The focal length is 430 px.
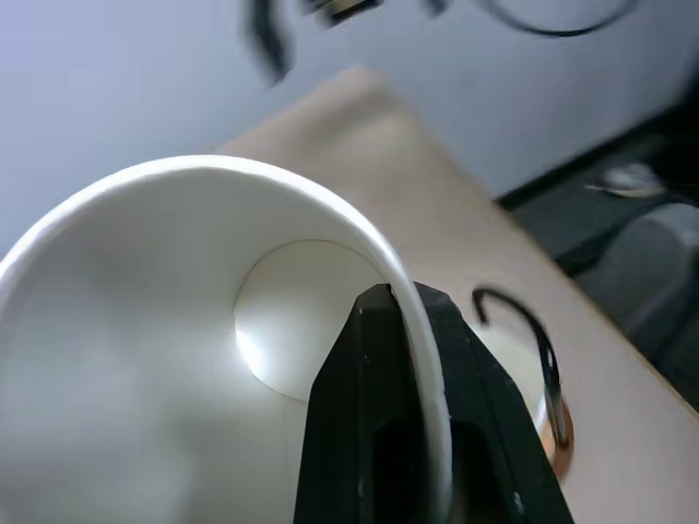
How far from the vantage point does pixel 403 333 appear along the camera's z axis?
0.069 metres

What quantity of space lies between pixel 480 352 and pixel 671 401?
27.4cm

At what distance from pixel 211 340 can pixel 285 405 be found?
2.9 centimetres

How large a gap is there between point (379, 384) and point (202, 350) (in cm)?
7.9

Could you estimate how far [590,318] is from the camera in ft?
1.003

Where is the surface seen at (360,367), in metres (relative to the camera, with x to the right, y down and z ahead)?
(0.002, 0.015, 0.063)

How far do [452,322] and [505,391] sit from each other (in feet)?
0.043

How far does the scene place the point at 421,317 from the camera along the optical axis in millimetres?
67

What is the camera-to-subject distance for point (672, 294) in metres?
0.416

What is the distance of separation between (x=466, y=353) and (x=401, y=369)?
0.011 metres

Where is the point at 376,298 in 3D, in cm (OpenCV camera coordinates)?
(0.5, 0.6, 7.6)

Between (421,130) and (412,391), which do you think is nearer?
(412,391)

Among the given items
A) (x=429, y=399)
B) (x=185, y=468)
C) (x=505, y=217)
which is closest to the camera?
(x=429, y=399)

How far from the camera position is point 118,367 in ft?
0.318

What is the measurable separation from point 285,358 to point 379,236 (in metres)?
0.076

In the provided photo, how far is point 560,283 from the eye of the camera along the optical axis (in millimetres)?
331

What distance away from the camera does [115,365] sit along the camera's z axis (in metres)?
0.096

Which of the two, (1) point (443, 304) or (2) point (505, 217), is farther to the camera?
(2) point (505, 217)

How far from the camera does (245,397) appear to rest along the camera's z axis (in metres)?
0.126

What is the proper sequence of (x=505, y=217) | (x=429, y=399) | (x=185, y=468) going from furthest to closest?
(x=505, y=217)
(x=185, y=468)
(x=429, y=399)

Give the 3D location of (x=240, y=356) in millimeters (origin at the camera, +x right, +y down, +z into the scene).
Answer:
(-34, 29, 133)

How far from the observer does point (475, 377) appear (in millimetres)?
63
